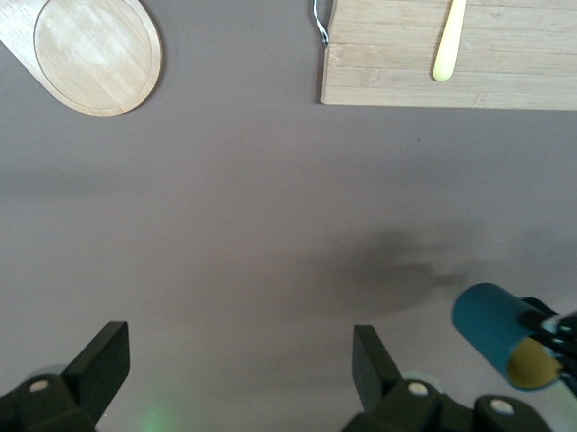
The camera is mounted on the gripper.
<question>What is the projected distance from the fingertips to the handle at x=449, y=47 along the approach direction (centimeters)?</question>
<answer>26.6 cm</answer>
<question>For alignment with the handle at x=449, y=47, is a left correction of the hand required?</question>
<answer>No</answer>
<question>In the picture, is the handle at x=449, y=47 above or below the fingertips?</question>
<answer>Above</answer>
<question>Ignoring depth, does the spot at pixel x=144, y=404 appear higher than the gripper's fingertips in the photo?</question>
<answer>No</answer>
